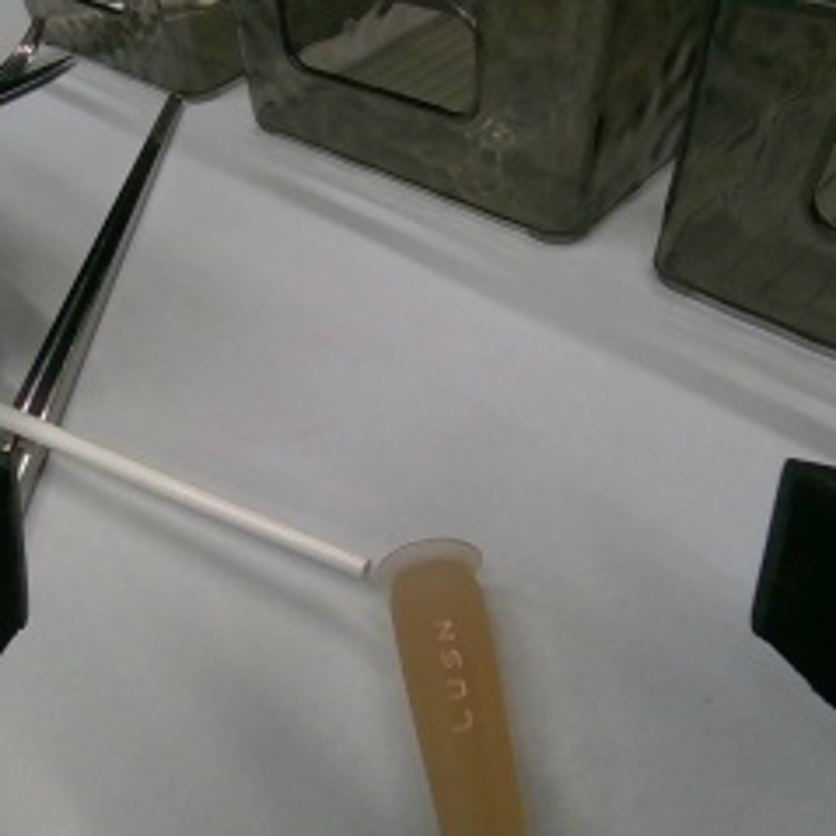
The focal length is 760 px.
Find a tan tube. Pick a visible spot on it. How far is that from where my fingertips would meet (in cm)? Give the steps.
Where the fingertips would meet: pixel (370, 464), depth: about 11.2 cm
Tan tube: pixel (428, 571), depth: about 14.9 cm
Forward = object depth - fingertip depth = 14.9 - 11.2 = 3.7 cm
Right of the fingertips: about 1.4 cm
Down from the fingertips: about 2.3 cm
Distance = sqrt(forward^2 + right^2 + down^2) = sqrt(3.7^2 + 1.4^2 + 2.3^2) = 4.6 cm
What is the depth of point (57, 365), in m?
0.222
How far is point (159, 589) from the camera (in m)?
0.169
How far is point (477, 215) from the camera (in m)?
0.244
